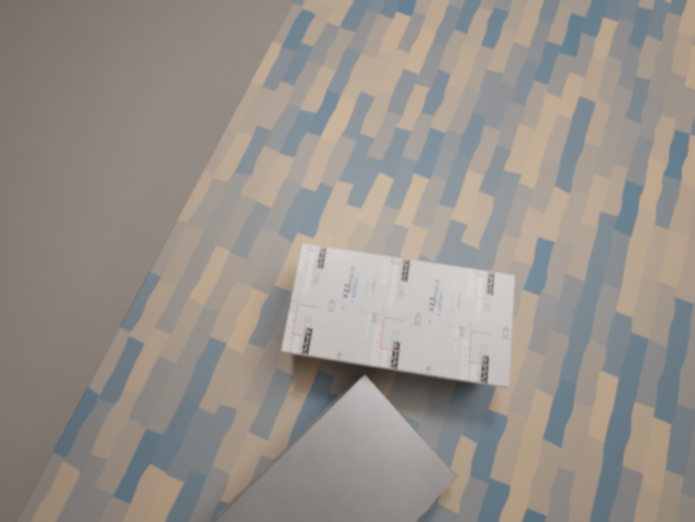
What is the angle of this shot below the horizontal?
75°

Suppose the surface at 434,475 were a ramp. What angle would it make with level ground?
0°

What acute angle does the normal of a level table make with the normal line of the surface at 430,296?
0°

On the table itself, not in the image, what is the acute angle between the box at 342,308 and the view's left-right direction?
9°

